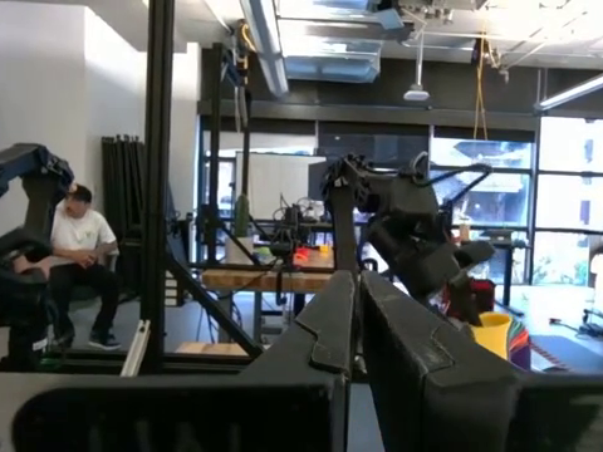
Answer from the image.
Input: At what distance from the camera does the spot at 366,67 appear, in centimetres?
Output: 458.0 cm
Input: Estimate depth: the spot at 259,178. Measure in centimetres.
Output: 475.7 cm
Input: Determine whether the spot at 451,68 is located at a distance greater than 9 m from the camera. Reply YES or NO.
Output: NO
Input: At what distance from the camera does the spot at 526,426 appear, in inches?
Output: 1.4 in
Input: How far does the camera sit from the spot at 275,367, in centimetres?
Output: 6.0 cm
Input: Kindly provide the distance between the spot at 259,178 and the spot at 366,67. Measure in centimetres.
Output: 175.2 cm
